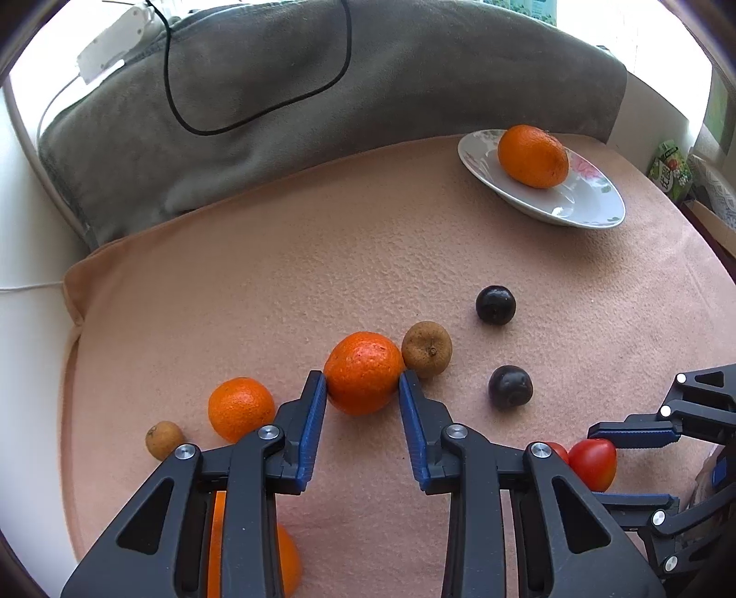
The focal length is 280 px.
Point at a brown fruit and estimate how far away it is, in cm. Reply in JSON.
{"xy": [428, 343], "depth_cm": 13.4}
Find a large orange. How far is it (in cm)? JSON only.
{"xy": [364, 366], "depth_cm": 11.8}
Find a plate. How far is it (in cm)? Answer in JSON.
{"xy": [586, 200], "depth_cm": 20.5}
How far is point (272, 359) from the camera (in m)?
0.16
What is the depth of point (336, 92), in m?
0.19
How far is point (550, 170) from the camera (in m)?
0.19
